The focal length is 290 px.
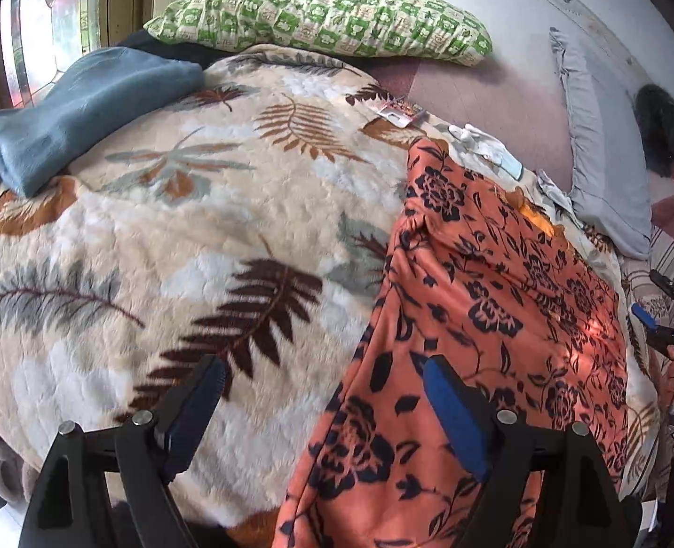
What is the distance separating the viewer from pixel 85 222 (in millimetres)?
182

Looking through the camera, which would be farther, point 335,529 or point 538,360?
point 538,360

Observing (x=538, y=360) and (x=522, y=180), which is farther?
(x=522, y=180)

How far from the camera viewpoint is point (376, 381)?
186 millimetres

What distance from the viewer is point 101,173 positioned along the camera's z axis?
0.22 metres

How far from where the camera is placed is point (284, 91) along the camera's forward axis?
15.84 inches

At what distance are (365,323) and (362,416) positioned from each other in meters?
0.07

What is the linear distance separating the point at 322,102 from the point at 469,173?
25.8 centimetres

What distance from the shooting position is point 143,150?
25.6 cm

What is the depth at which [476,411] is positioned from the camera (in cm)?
7.4

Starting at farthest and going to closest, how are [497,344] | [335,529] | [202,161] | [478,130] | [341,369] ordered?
[478,130], [202,161], [497,344], [341,369], [335,529]

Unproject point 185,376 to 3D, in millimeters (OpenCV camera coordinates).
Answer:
(-94, 63, 154)

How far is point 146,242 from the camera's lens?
191mm

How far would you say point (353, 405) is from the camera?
6.68 inches

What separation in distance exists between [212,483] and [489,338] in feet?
0.80

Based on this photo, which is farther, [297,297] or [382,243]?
[382,243]

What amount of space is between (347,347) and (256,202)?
15.4 centimetres

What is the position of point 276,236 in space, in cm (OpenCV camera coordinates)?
(-5.1, -3.2, 24.0)

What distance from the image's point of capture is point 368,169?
341mm

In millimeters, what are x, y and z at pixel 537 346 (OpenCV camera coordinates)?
(209, 73, 240)

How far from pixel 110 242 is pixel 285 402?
18.7 cm

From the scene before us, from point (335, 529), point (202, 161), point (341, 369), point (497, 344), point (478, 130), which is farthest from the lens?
point (478, 130)

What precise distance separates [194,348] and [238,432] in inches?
2.35
